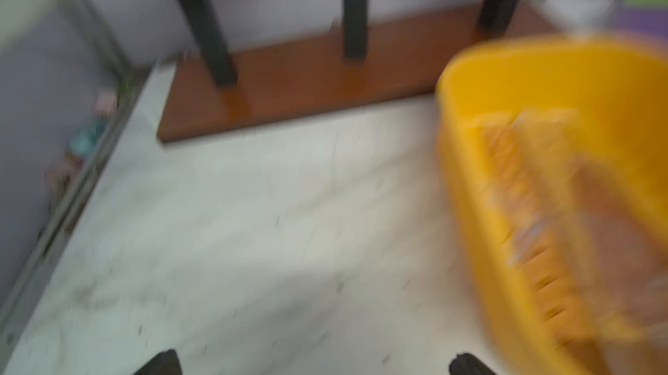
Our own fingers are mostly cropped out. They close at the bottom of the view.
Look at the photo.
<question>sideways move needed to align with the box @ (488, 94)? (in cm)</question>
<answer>16.8 centimetres right.</answer>
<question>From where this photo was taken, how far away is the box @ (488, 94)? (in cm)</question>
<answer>27.7 centimetres.</answer>
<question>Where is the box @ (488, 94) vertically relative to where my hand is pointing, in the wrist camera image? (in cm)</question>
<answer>5.9 centimetres up.</answer>
